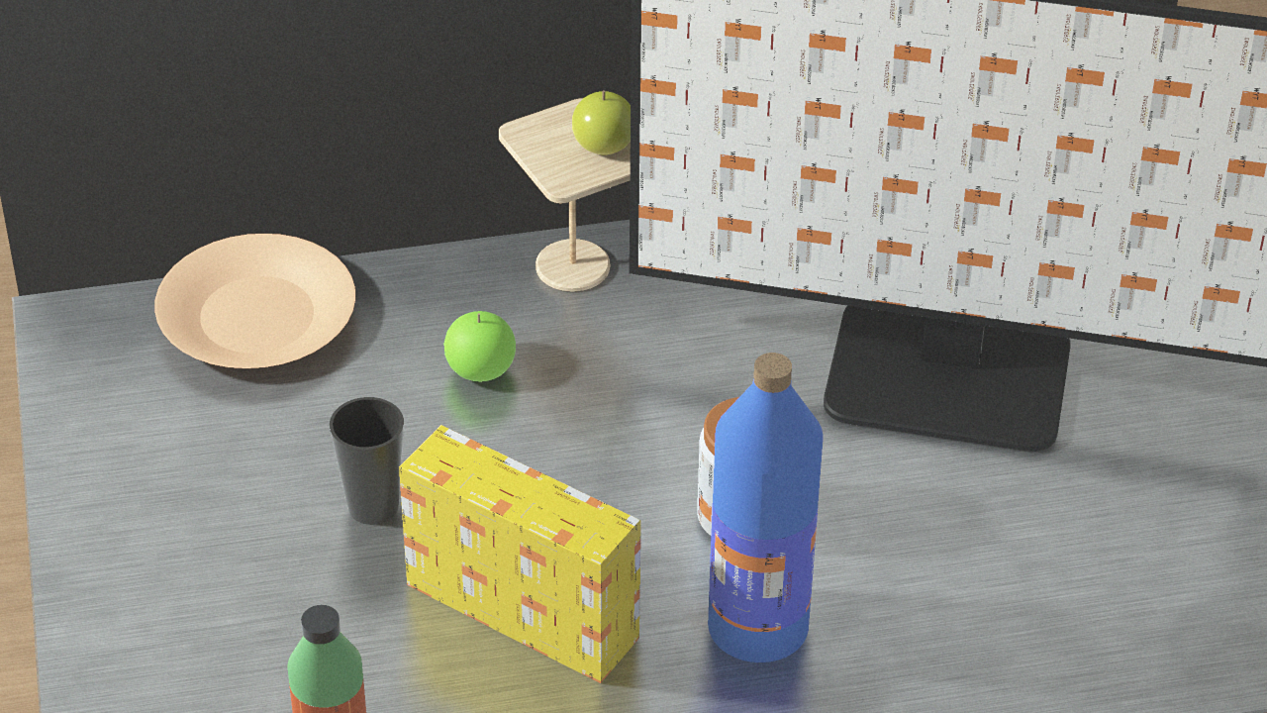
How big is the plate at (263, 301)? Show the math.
Actual size ≈ 19.1 cm
Endpoints: (155, 301), (354, 301)
Size in the image = 354 − 155 = 199 px
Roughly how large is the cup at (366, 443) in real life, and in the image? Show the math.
Actual size ≈ 11.5 cm
Endpoints: (366, 397), (366, 523)
Size in the image = 523 − 397 = 126 px
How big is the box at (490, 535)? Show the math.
Actual size ≈ 22.6 cm
Endpoints: (401, 491), (638, 610)
Size in the image = √((638 − 401)² + (610 − 491)²) = 265 px
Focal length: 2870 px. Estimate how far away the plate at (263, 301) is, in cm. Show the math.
Depth = focal length × actual size ÷ size in the image = 2870 × 19.1 ÷ 199 = 275.5 cm
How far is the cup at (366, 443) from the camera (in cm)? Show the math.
Depth = focal length × actual size ÷ size in the image = 2870 × 11.5 ÷ 126 = 261.9 cm
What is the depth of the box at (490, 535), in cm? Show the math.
Depth = focal length × actual size ÷ size in the image = 2870 × 22.6 ÷ 265 = 244.8 cm
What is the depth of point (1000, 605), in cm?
251.4
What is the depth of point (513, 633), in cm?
247.5
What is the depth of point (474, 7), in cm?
294.7
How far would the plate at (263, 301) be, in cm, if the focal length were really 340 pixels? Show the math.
Depth = focal length × actual size ÷ size in the image = 340 × 19.1 ÷ 199 = 32.6 cm
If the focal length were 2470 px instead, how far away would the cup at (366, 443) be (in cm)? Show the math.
Depth = focal length × actual size ÷ size in the image = 2470 × 11.5 ÷ 126 = 225.4 cm
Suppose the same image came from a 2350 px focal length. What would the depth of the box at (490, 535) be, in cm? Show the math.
Depth = focal length × actual size ÷ size in the image = 2350 × 22.6 ÷ 265 = 200.4 cm
